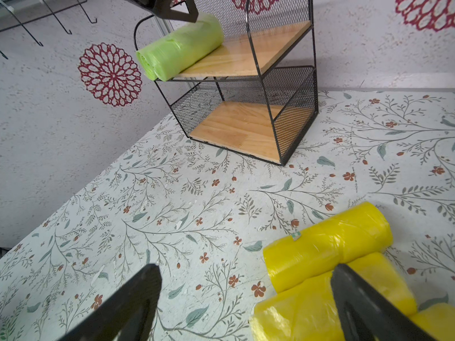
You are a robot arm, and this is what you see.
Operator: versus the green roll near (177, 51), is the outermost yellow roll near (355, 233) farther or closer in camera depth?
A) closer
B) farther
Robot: A
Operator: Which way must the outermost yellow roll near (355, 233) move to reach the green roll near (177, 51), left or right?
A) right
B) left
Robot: B
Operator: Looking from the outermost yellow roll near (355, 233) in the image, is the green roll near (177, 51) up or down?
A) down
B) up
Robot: B
